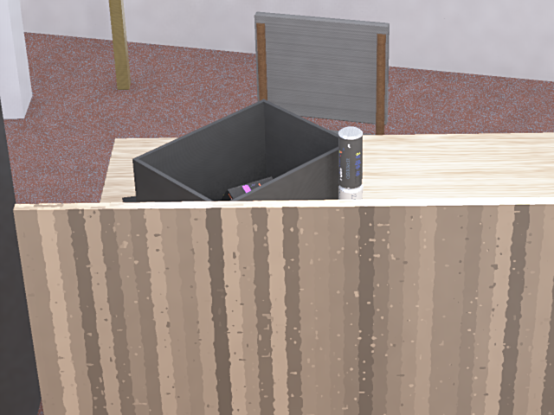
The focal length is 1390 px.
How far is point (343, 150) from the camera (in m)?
3.03
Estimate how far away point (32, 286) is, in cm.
256.3
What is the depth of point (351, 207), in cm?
245.9
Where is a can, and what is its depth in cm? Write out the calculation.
Position in the image: (350, 157)
Opposite edges: (350, 126), (350, 188)
Apparent size = 188 - 126 = 62 px
True size ~ 14.0 cm
Distance = focal length * true size / apparent size = 1390 * 14.0 / 62 = 313.9 cm
